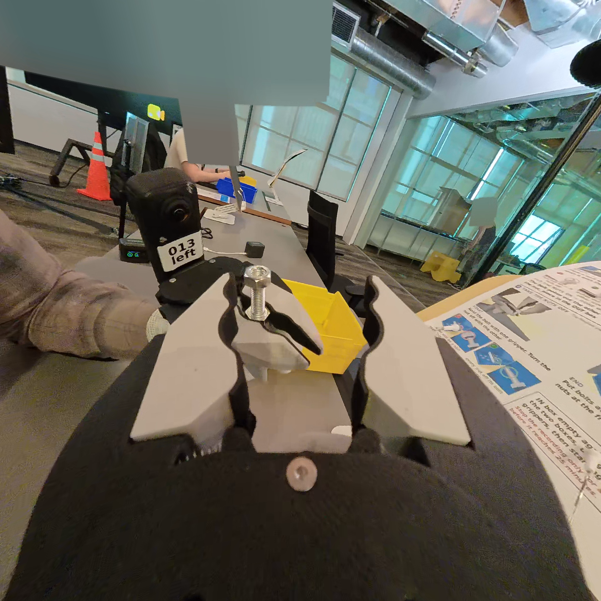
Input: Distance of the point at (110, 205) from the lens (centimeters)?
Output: ~297.2 centimeters
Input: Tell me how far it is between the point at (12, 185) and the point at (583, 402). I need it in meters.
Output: ~4.119 meters
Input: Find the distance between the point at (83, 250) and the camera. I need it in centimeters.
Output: ~197.5 centimeters
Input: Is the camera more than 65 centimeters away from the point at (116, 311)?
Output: no
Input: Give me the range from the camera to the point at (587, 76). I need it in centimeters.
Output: ~122.5 centimeters
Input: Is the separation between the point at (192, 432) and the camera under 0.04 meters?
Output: no
